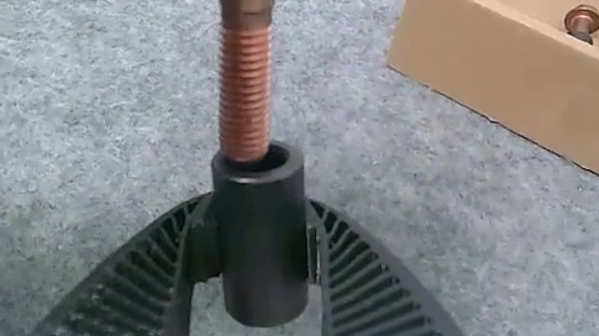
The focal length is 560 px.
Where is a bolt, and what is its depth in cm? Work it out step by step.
Position in the image: (582, 20)
Opposite edges: (567, 13), (598, 29)
Size in pixels = √((598 − 567)² + (29 − 13)²) = 35 px
Physical size ≈ 2.1 cm
Distance = focal length × physical size ÷ size in pixels = 560 × 2.1 ÷ 35 = 33.6 cm
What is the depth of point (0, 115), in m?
0.275
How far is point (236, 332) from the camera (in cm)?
22.7
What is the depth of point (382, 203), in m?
0.270
